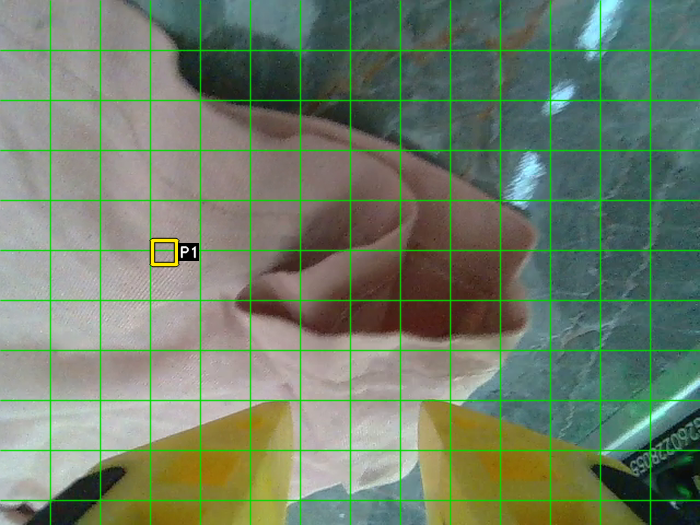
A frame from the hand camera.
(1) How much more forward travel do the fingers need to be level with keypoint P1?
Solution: approximately 1.2 inches
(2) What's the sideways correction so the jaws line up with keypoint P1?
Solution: 1.9 inches left
